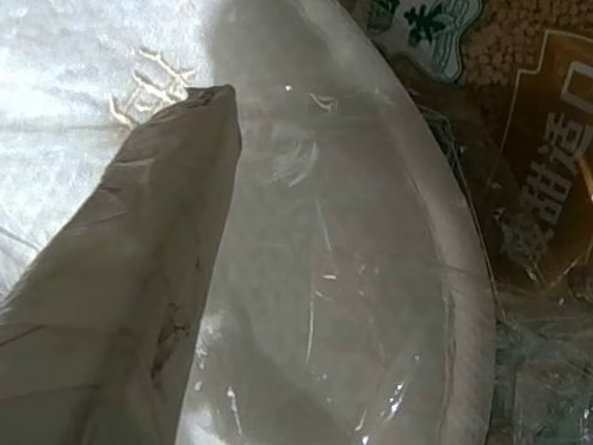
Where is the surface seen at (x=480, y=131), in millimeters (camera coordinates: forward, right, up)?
(164, 40, 20)

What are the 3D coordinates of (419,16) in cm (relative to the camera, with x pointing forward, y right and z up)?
(16.8, 2.7, 4.6)

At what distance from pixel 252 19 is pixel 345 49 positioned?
0.02 meters

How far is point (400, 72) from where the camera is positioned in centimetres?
17.3

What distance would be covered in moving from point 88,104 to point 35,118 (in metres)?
0.01

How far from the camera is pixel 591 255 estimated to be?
0.16m

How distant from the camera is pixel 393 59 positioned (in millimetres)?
173

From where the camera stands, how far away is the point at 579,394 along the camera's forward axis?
17.1 cm

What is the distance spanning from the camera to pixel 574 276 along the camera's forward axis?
161mm

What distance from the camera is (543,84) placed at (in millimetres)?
154

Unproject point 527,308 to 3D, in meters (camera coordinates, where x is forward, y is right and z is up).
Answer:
(0.169, 0.052, -0.020)

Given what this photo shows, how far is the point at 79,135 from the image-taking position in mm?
159

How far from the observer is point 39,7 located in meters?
0.16

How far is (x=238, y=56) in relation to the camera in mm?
139
